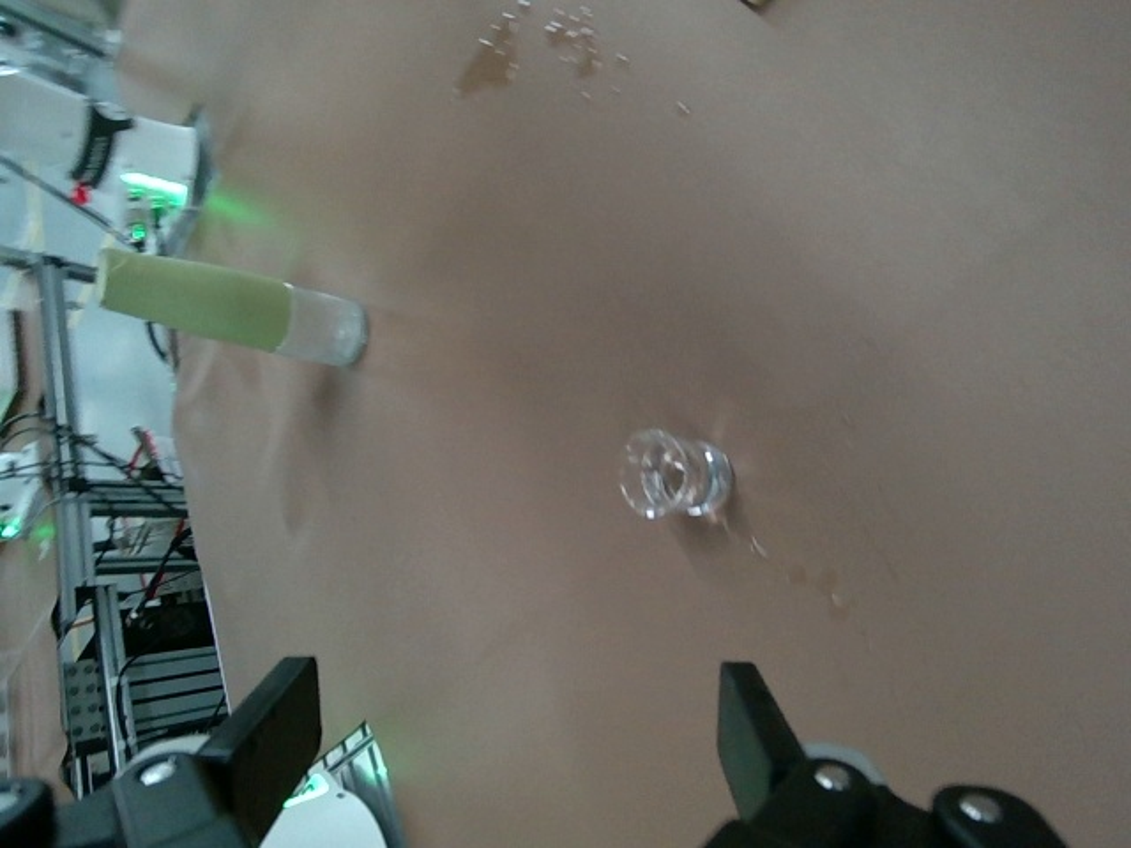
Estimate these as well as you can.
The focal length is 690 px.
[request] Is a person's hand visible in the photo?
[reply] No, no hand is visible
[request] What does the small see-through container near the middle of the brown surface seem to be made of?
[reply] Clear glass or plastic
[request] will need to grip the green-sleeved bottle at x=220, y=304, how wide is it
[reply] 6.7 cm.
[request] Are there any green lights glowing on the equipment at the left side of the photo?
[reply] Yes, there are
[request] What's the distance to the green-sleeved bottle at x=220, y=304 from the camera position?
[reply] 60.9 cm.
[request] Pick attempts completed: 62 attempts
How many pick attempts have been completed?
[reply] 62 attempts
